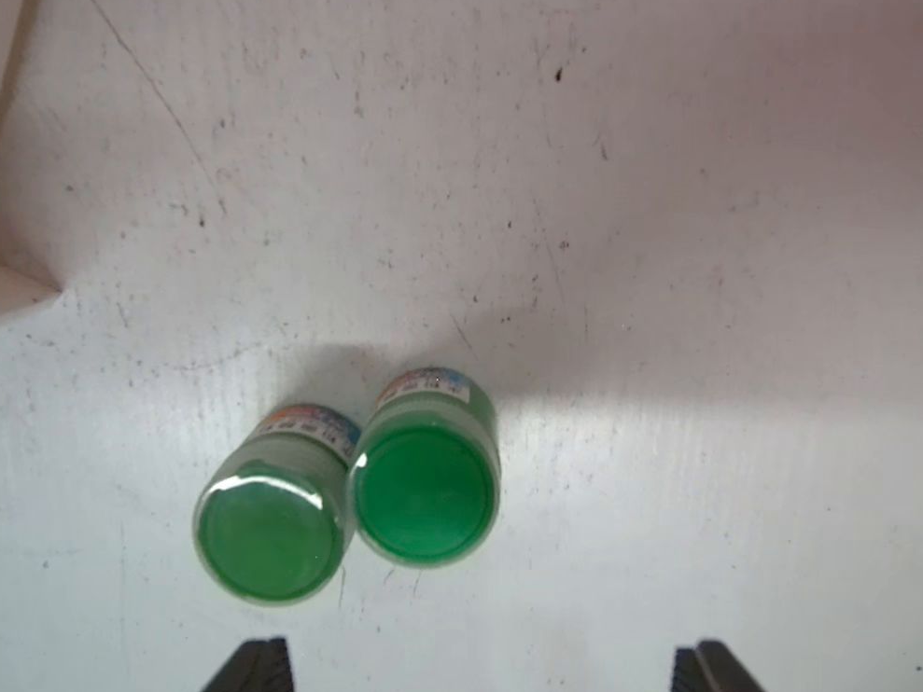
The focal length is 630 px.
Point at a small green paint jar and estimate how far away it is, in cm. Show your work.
Pixel: (427, 457)
Endpoints: (352, 466), (499, 466)
Span in pixels = 499 - 352 = 147 px
Actual span ~ 3.2 cm
Distance from the camera = focal length * actual span / span in pixels = 630 * 3.2 / 147 = 13.7 cm
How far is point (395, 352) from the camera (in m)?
0.165
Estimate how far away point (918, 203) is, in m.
0.155
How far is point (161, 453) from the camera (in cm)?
17.1
